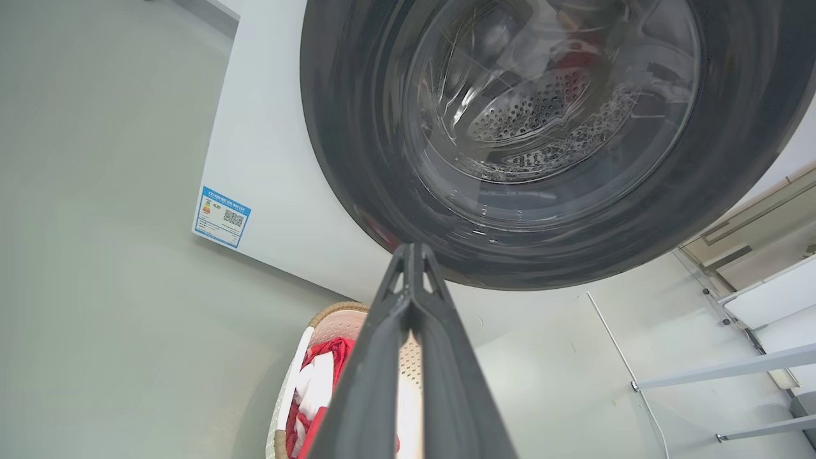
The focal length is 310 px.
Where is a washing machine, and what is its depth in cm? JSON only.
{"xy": [533, 134], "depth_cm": 38.4}
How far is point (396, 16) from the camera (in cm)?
26.9
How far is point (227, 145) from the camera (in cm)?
38.6
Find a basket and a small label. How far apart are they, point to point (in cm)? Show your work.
Basket: at (338, 320), depth ≈ 45.6 cm
Small label: at (222, 218), depth ≈ 47.8 cm
Offset across the image ≈ 24.4 cm
Depth offset = 47.8 - 45.6 = 2.2 cm
Distance = √(offset across the image² + depth offset²) = √(24.4² + 2.2²) = 24.5 cm
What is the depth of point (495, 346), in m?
0.882
